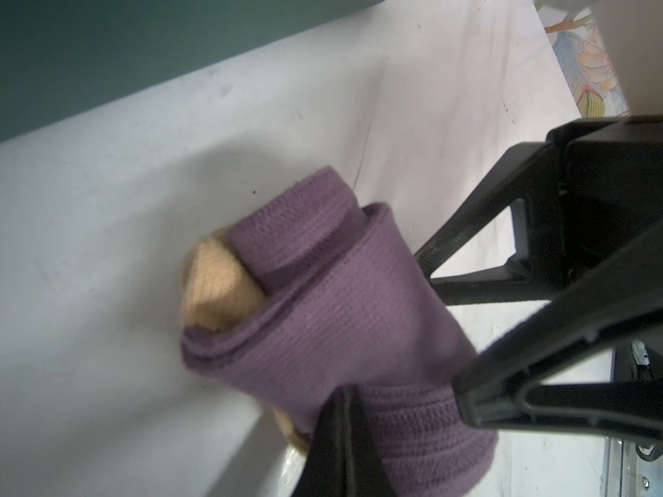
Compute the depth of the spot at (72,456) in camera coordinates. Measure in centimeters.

Looks like 7.2 cm.

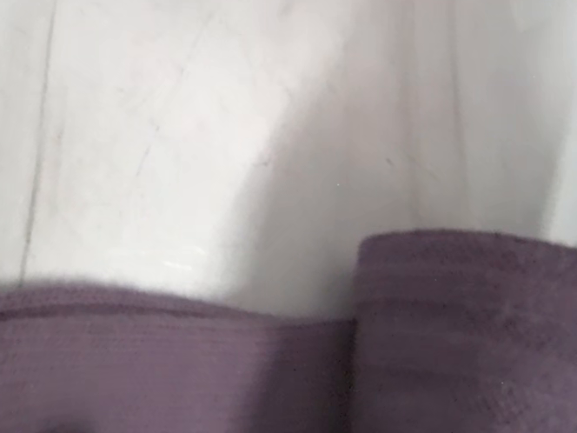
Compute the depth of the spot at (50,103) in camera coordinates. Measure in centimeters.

Looks like 9.8 cm.

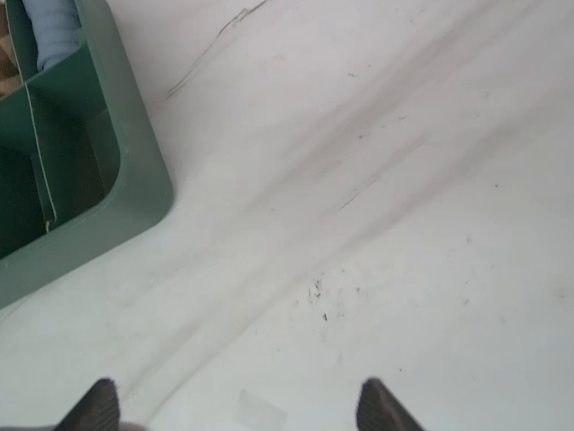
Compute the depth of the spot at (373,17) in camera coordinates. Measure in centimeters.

Looks like 27.2 cm.

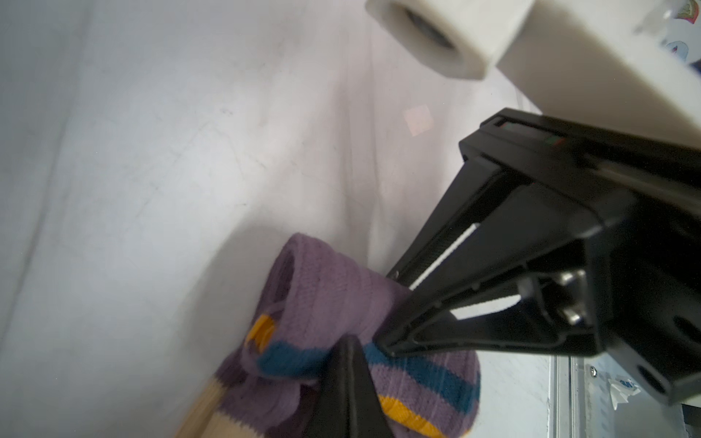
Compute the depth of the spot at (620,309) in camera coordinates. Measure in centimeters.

Looks like 7.7 cm.

